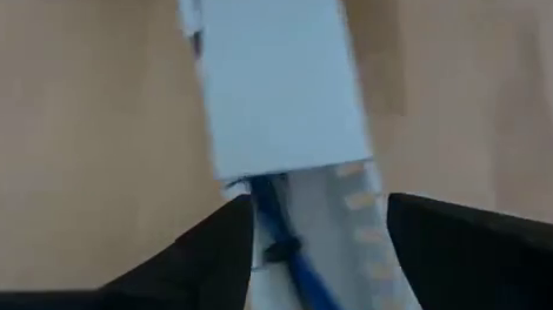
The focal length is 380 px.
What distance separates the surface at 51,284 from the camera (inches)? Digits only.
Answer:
5.9
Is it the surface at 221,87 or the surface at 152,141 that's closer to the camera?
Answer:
surface at 221,87
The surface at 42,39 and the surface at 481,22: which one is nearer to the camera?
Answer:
surface at 42,39
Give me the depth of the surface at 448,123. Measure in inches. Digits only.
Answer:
7.5
